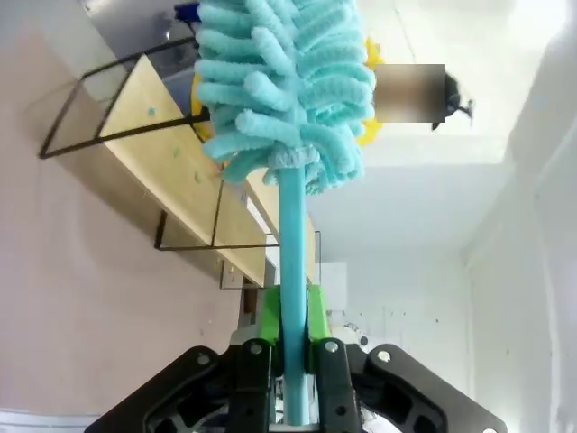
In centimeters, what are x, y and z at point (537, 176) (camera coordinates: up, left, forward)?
(30.8, -169.9, 176.7)

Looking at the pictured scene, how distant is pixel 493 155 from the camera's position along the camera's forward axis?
2.142m

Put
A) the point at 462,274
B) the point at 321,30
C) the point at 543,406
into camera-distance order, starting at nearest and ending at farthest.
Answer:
the point at 321,30, the point at 543,406, the point at 462,274

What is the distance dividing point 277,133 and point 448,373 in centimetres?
381.5

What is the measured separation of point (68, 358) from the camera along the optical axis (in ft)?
1.524

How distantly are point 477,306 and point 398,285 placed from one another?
3.103 feet

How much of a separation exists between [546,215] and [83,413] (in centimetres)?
247.4

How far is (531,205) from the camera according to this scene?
1891 mm

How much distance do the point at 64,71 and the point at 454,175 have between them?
8.369ft

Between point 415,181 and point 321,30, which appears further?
point 415,181

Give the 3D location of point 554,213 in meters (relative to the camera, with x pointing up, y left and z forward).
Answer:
(0.052, -1.693, 1.605)

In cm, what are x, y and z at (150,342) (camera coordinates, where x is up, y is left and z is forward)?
(-29.8, 34.3, 72.1)

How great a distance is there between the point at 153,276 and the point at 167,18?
1522 millimetres

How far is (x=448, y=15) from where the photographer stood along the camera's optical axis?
147.0 cm

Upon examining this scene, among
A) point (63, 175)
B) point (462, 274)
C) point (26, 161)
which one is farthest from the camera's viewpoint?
point (462, 274)

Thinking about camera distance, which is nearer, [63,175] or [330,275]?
[63,175]

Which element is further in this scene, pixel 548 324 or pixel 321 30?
pixel 548 324

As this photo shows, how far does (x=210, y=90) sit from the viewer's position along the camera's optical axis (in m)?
0.105

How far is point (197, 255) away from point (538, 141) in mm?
2171

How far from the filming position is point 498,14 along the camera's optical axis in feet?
4.427

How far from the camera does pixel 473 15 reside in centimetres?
141.4

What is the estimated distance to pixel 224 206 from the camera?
2.732ft

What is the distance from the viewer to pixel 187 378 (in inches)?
3.42
